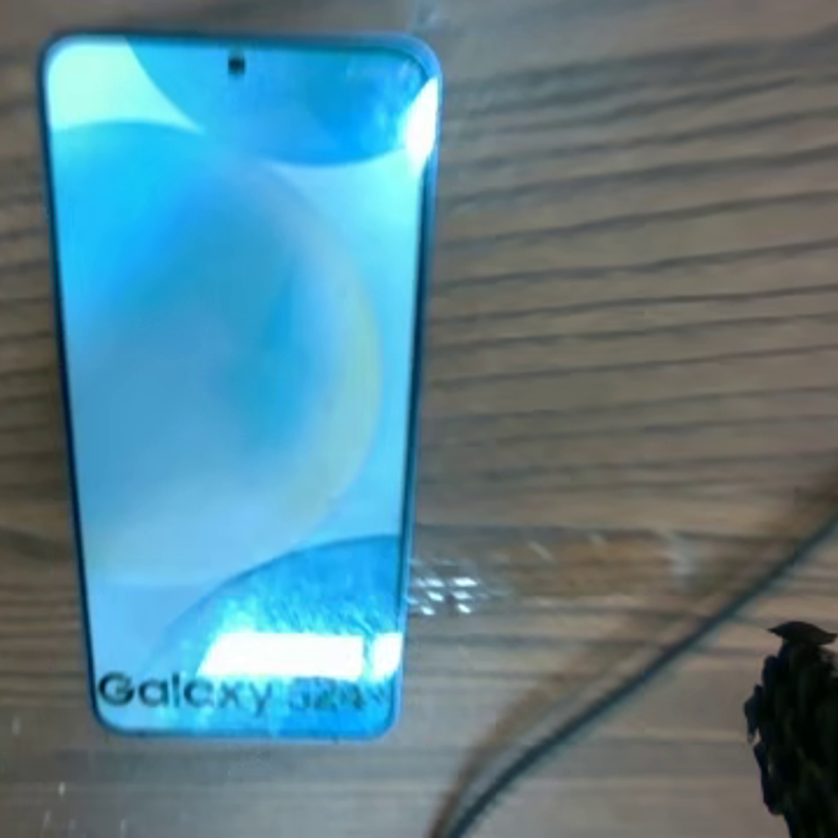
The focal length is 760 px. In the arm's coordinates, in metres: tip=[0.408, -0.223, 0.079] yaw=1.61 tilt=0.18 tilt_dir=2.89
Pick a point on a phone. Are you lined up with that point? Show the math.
Phone: at (240, 147)
Where the gripper would land: (328, 479)
Error right in the picture ≈ -0.017 m
Error up in the picture ≈ 0.068 m
Picture right, in the arm's axes = (cos(yaw), sin(yaw)) = (cos(1.61), sin(1.61)) = (-0.039, 0.999)
Picture up, in the arm's axes = (-sin(yaw), cos(yaw)) = (-0.999, -0.039)
Move = error right × picture right + error up × picture up = -0.017 × (-0.039, 0.999) + 0.068 × (-0.999, -0.039) = (-0.067, -0.020) m
New position = tip + move = (0.408, -0.223) + (-0.067, -0.020) = (0.341, -0.243) m
Distance to move = √((-0.067)² + (-0.020)²) = 0.070 m
Lined up (within 0.02 m)? 0.070 ≥ 0.02, so no
